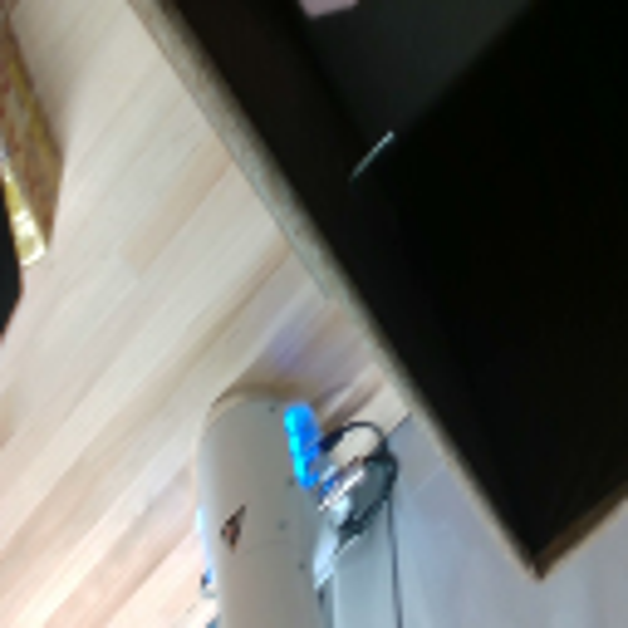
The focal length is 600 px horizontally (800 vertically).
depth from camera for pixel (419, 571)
72.3 centimetres
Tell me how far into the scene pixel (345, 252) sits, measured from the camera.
21.3 centimetres
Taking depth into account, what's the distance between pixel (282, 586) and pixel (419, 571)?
18.4 centimetres
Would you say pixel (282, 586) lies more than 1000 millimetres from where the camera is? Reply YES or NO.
NO
